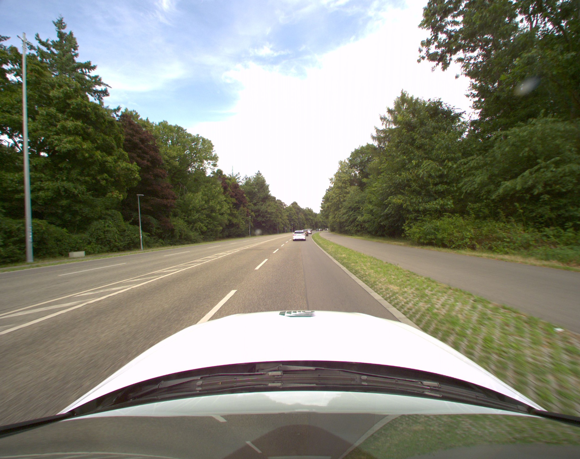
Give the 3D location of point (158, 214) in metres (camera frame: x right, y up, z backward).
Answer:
(-16.30, 1.58, -26.11)

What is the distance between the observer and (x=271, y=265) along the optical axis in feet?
30.1

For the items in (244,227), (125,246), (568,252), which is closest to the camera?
(568,252)

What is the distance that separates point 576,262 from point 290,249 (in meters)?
13.7

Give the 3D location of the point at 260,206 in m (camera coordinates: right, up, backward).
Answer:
(-10.41, 6.66, -66.55)

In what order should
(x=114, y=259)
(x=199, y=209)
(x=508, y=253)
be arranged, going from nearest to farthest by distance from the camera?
(x=508, y=253), (x=114, y=259), (x=199, y=209)

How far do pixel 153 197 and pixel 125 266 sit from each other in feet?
66.0

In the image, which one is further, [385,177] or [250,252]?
[385,177]

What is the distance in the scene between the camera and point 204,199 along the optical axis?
3533 centimetres

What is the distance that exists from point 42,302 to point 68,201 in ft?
53.4

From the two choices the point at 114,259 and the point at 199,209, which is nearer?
the point at 114,259

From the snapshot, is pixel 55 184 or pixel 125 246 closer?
pixel 55 184

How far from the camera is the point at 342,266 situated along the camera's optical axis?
866 centimetres

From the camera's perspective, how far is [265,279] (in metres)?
6.60

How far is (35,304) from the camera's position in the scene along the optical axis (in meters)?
4.65

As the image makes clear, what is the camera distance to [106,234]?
18356mm

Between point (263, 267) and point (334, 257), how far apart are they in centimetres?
432

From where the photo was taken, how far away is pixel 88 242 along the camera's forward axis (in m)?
17.6

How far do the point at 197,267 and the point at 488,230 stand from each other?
1390 centimetres

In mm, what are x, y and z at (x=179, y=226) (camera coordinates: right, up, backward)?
(-14400, 204, -27263)

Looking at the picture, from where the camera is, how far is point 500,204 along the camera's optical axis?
1265 cm

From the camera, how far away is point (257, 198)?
67864mm

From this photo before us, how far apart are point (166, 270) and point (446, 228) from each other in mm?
14072
